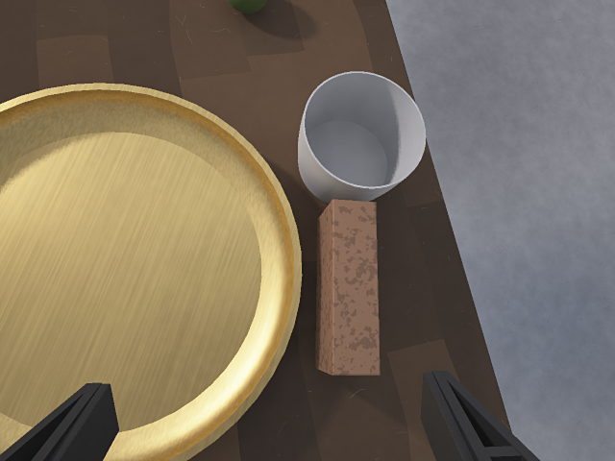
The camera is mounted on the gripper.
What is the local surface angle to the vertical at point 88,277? 90 deg
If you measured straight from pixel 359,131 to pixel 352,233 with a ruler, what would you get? 10.0 cm
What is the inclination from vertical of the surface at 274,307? 56 deg
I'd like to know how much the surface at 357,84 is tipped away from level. 88 deg
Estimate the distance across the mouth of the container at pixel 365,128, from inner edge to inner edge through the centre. 7.3 cm
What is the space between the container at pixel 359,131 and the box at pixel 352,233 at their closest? 0.5 cm
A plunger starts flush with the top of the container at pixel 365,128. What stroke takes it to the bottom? 5.1 cm
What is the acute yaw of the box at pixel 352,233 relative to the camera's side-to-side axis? 89 deg
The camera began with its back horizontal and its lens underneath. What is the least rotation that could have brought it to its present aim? 17 deg
